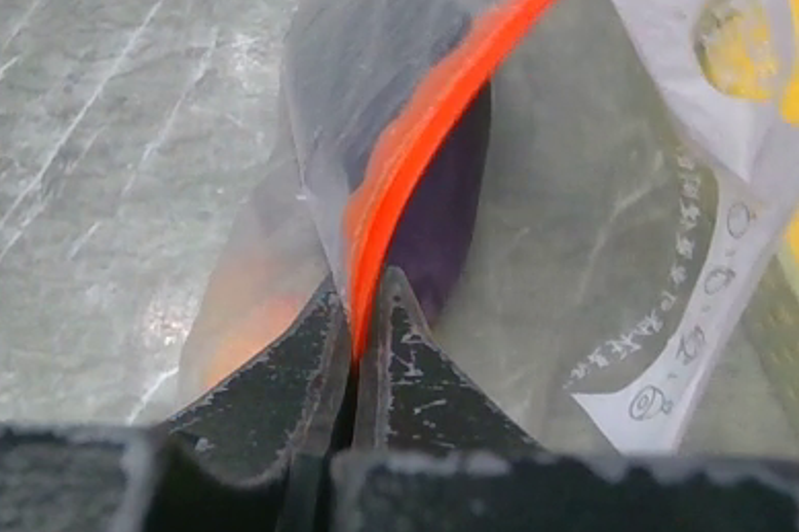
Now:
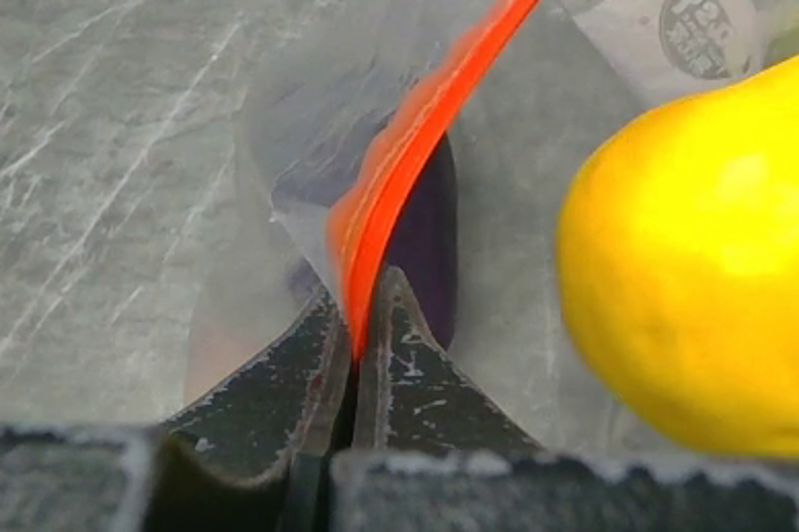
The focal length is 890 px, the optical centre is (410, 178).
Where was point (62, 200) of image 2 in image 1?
[18, 136]
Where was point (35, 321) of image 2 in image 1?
out of view
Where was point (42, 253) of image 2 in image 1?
[0, 188]
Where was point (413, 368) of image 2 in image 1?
on the gripper
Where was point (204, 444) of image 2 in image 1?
on the gripper
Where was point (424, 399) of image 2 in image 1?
on the gripper
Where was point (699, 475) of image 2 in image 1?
on the gripper
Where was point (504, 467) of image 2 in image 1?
on the gripper
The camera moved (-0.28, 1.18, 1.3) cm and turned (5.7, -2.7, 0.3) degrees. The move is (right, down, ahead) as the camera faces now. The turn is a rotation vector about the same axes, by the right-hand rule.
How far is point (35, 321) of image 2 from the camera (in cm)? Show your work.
Match in image 1: out of view, so can't triangulate
Estimated depth ≈ 37.5 cm
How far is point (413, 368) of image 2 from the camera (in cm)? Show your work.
Match in image 1: it moves with the camera, so can't triangulate
Estimated depth ≈ 9.6 cm
